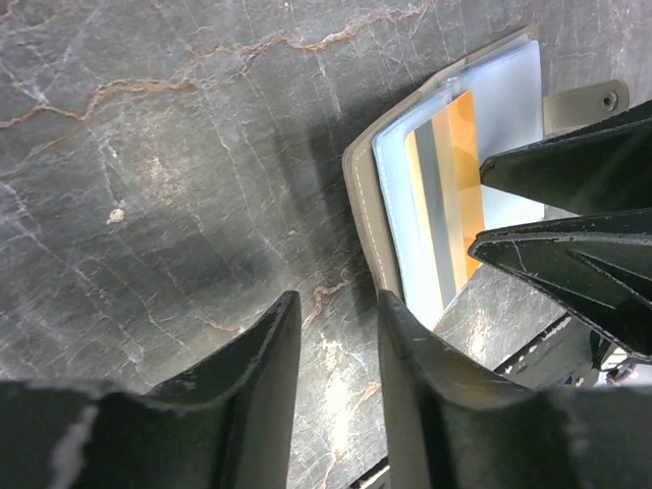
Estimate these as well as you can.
- Is the spot at [414, 86] farther from the camera than the spot at [305, 35], or is it the other way around?
- The spot at [414, 86]
- So how far away from us is the spot at [89, 337] in this picture? I need it in cm.
- 12.4 cm
- Checking: how far is the spot at [252, 345] from my camera right now? I need it in cm.
- 9.6 cm
- Estimate how far from the lens the spot at [232, 150] is. I need it in cm.
- 13.7 cm
- How much distance separates the camera from the spot at [297, 251]? I need it in cm.
- 16.2 cm
- Distance between the spot at [297, 251] and the spot at [414, 86] please
I need it in cm.
- 8.3 cm
- Let me know the depth of the spot at [240, 236]. I need it in cm.
- 14.6 cm
